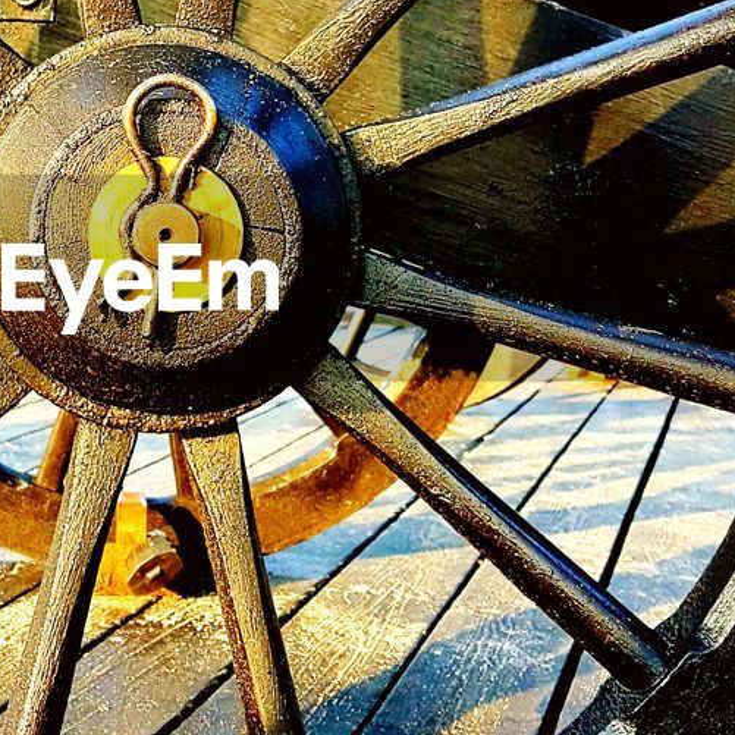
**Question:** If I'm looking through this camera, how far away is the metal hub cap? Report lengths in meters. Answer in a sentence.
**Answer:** The z-distance from the camera to the metal hub cap is 2.35 m.

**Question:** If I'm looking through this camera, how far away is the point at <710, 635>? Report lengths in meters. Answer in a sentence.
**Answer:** The z-distance from the camera to the point at <710, 635> is 2.34 m.

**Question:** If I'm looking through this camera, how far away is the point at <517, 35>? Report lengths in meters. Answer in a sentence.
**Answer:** The z-distance from the camera to the point at <517, 35> is 2.93 m.

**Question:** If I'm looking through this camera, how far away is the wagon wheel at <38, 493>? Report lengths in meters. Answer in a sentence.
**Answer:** The z-distance from the camera to the wagon wheel at <38, 493> is 3.70 m.

